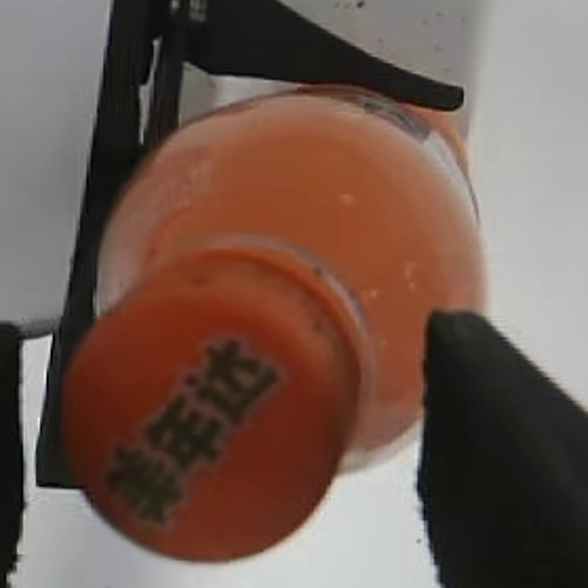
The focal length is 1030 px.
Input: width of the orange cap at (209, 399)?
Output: Maybe 0.033 metres.
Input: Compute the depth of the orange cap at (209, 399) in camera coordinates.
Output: Roughly 0.102 metres from the viewpoint.
